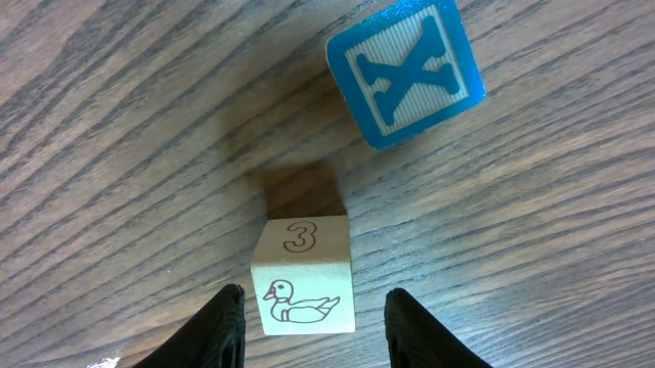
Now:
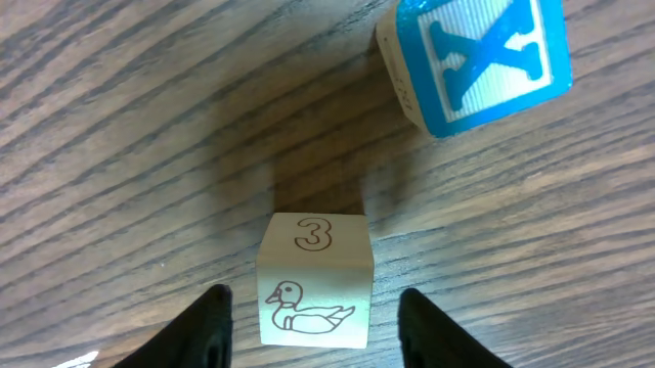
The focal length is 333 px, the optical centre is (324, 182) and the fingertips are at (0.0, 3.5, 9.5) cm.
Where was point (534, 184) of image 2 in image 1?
[490, 175]
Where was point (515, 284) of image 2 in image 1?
[485, 266]
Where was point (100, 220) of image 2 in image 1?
[112, 236]
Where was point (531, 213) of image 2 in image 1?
[491, 201]
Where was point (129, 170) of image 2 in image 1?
[131, 191]
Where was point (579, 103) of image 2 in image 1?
[521, 100]
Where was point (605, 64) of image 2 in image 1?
[539, 64]
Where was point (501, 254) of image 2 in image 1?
[469, 240]
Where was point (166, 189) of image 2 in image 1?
[164, 206]
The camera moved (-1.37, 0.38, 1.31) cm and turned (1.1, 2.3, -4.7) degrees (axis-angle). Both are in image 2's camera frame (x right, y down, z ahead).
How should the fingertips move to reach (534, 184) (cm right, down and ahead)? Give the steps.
Match in image 1: (490, 175)
Lens distortion: small
Corrected for the turn = (490, 175) rotated by (-1.1, -2.3, 4.7) degrees = (473, 194)
Disparity in x = 473 - 534 = -61 px
Pixels from centre = 473 - 324 = 149 px
Depth = (focal length * move right - pixels from centre * move ahead) / disparity = (333 * (-1.37) - 149 * 1.31) / (-61) = (-456.21 - 195.19) / (-61) = -651.4 / (-61) = 10.7 cm
Right of the camera = (x - centre x) * depth / focal length = (534 - 324) * 10.7 / 333 = 6.7 cm
Down from the camera = (y - centre y) * depth / focal length = (184 - 182) * 10.7 / 333 = 0.1 cm
Offset = (right, down, depth) - fingertips = (6.7, 0.1, 10.7) - (0.0, 3.5, 9.5) = (6.7, -3.4, 1.2) cm
Between the fingers? no
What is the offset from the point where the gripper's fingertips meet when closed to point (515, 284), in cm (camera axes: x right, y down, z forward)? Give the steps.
Match in image 1: (485, 266)
Lens distortion: small
Corrected for the turn = (485, 266) rotated by (-1.1, -2.3, 4.7) degrees = (462, 283)
Disparity in x = 462 - 515 = -53 px
Pixels from centre = 462 - 324 = 138 px
Depth = (focal length * move right - pixels from centre * move ahead) / disparity = (333 * (-1.37) - 138 * 1.31) / (-53) = (-456.21 - 180.78) / (-53) = -636.99 / (-53) = 12.0 cm
Right of the camera = (x - centre x) * depth / focal length = (515 - 324) * 12.0 / 333 = 6.9 cm
Down from the camera = (y - centre y) * depth / focal length = (284 - 182) * 12.0 / 333 = 3.7 cm
Offset = (right, down, depth) - fingertips = (6.9, 3.7, 12.0) - (0.0, 3.5, 9.5) = (6.9, 0.2, 2.5) cm
Between the fingers? no
